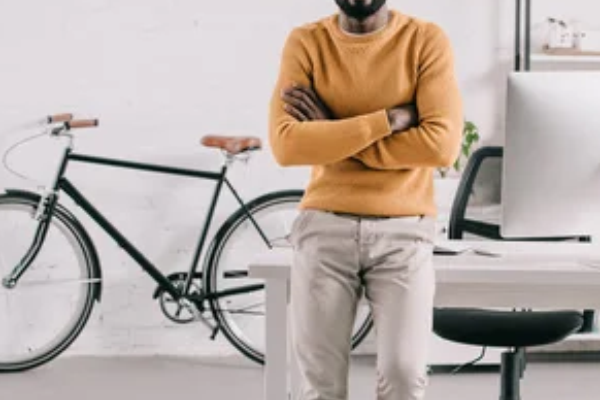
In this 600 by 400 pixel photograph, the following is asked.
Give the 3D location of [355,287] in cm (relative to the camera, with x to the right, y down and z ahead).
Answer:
(12, 18, 304)

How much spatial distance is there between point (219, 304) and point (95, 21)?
113 cm

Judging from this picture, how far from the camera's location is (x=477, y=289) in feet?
10.4

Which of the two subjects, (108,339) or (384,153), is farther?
(108,339)

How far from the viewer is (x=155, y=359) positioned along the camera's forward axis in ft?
17.9

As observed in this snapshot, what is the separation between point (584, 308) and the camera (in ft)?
10.4

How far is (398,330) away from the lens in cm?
298

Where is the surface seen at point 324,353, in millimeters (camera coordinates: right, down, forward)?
(51, 315, 2981)

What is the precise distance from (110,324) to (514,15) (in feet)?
6.26

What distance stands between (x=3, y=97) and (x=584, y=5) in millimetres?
2181

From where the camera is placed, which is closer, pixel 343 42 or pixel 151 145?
pixel 343 42

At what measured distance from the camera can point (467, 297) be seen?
10.4 ft

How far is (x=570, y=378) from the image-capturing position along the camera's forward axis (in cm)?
500

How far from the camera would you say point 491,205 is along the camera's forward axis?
5012mm

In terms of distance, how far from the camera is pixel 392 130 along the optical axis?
2.97 metres

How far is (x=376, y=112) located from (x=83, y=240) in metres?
2.48

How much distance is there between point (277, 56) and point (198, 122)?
382mm

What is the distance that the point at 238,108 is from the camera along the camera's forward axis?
5440 millimetres

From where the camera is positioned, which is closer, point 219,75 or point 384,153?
point 384,153

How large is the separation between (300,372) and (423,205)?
1.44 feet

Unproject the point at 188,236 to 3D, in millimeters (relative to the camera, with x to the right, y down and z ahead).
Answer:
(-415, 136, 5492)
